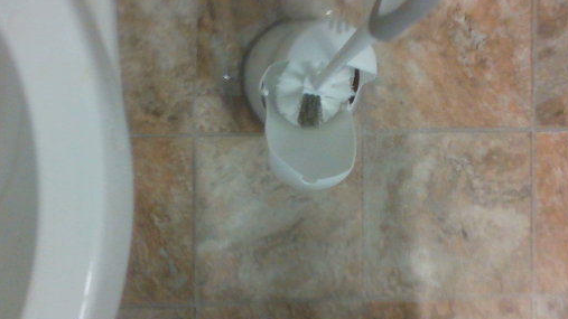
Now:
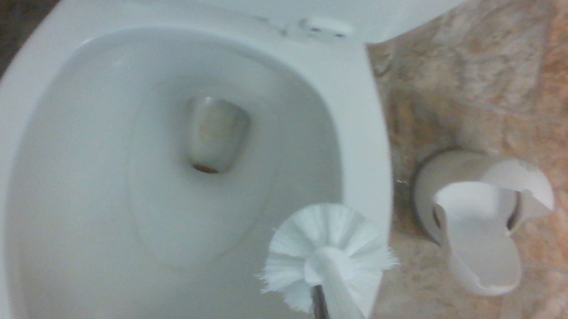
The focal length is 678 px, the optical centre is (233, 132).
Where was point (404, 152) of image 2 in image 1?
[226, 40]
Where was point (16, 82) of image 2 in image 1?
out of view
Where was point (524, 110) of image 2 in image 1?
out of view
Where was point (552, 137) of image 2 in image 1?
out of view
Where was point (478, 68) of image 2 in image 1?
out of view
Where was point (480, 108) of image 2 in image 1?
out of view
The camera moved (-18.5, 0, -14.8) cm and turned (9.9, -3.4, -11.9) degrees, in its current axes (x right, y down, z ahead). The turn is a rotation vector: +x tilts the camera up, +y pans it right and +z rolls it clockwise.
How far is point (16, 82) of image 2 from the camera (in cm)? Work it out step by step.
Same point in image 1: out of view, so can't triangulate
Estimated depth: about 56.5 cm
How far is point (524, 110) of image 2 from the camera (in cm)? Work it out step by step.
Same point in image 1: out of view, so can't triangulate
Estimated depth: about 92.8 cm
